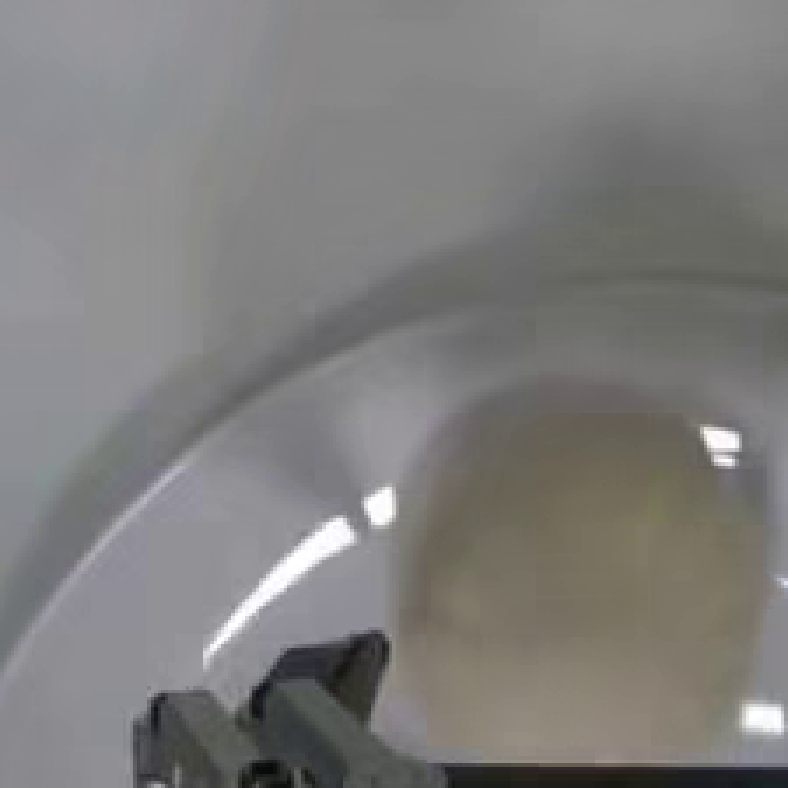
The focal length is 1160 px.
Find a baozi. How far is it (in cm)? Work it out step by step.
Position in the image: (586, 576)
Endpoints: (390, 569), (772, 569)
Size in pixels = 772 − 390 = 382 px
Real size ≈ 8.8 cm
Distance = focal length × real size ÷ size in pixels = 1160 × 8.8 ÷ 382 = 26.7 cm
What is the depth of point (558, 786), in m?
0.162
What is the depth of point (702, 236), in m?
0.284
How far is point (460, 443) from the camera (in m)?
0.263
